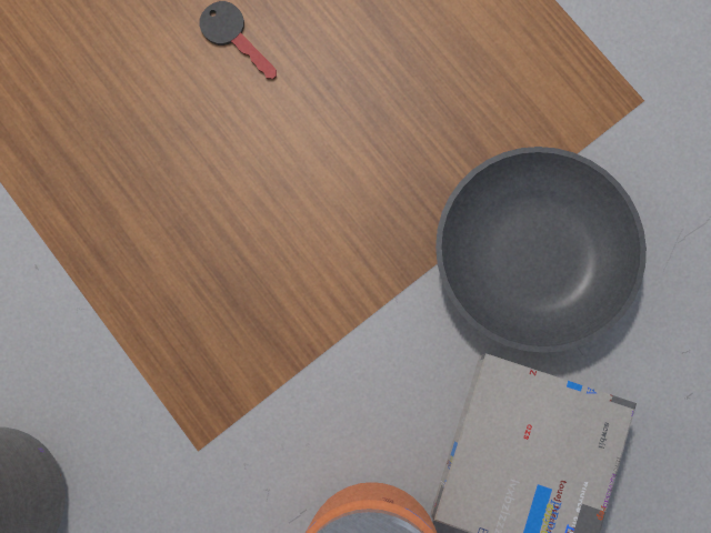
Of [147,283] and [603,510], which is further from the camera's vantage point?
[147,283]

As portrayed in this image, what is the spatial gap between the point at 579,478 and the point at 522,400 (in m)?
0.045

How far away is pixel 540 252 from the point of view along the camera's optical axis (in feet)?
1.483

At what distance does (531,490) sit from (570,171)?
164 mm

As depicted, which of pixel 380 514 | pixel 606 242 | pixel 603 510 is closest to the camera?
pixel 380 514

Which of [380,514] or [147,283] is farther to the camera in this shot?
[147,283]

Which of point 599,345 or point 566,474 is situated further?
point 599,345

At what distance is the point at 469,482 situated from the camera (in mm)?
411

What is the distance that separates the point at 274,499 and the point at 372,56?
246 millimetres

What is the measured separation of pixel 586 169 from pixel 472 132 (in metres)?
0.065

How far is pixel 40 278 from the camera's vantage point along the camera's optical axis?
462 mm

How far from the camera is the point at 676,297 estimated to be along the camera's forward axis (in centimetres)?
45.1

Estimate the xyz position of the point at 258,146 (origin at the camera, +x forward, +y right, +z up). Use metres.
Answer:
(0.470, -0.054, 0.066)

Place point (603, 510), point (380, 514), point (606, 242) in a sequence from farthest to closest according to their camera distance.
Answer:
point (606, 242) → point (603, 510) → point (380, 514)

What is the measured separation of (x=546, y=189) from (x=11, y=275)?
0.959 feet

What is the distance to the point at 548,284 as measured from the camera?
1.474 feet

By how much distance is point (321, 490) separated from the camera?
17.35 inches

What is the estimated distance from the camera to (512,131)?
467mm

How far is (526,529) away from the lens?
0.407 meters

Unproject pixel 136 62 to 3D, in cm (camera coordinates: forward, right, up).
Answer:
(47.9, -12.3, 11.5)

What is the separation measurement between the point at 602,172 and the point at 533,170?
0.035 m

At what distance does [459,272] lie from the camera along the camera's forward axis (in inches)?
17.45

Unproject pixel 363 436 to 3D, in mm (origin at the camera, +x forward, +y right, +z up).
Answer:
(444, 4, -89)
